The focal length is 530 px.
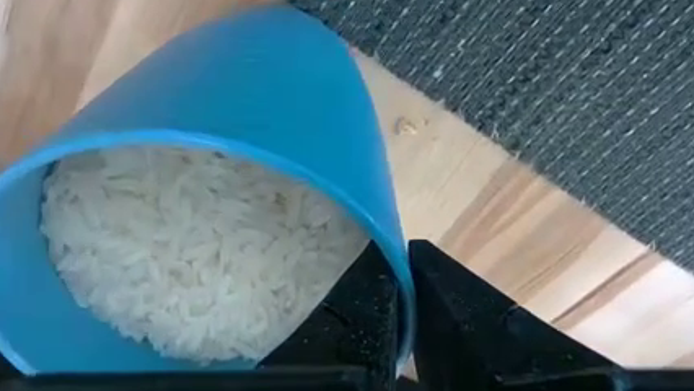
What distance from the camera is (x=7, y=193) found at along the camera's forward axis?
0.093m

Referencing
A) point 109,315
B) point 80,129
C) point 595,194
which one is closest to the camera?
point 80,129

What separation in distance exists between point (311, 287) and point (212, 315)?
2.5cm

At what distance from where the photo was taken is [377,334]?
0.221ft

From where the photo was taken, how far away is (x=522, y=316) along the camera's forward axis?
0.235 feet

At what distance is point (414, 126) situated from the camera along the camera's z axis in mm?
206

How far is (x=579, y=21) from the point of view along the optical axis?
0.582 ft

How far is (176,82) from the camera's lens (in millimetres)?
97

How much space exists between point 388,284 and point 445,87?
0.126m

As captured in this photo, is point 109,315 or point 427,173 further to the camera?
point 427,173

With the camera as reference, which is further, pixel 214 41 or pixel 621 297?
pixel 621 297

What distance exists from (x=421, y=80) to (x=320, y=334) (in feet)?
0.466

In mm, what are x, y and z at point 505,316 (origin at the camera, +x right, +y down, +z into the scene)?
(21, 16, 71)

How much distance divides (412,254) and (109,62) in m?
0.146

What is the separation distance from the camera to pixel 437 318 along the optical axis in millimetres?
79

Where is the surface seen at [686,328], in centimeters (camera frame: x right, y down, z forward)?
(18.5, 7.2, 28.5)

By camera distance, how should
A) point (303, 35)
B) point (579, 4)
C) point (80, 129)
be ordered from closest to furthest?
point (80, 129) < point (303, 35) < point (579, 4)

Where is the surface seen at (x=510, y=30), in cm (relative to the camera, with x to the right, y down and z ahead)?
(5.7, -5.8, 18.0)

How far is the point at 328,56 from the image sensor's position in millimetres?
145

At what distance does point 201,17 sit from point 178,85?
94mm

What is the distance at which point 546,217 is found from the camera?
0.235 metres

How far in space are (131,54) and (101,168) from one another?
8.8cm

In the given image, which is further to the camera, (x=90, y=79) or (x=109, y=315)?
(x=90, y=79)
